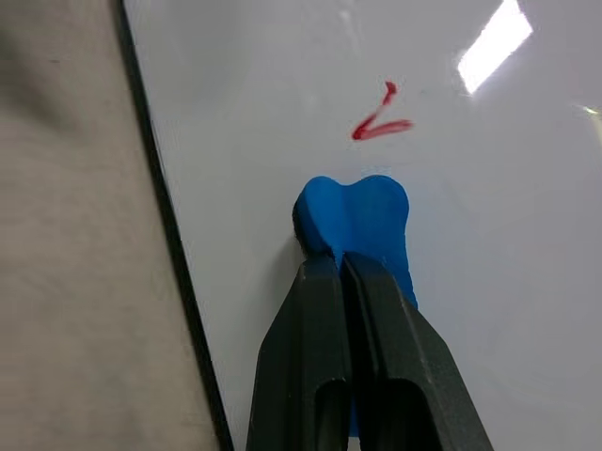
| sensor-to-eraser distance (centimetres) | 11.7 |
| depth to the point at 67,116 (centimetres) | 15.1 |
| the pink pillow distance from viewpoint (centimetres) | Not in frame. |
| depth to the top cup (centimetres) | Not visible. |
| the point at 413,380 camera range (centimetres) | 5.9 |
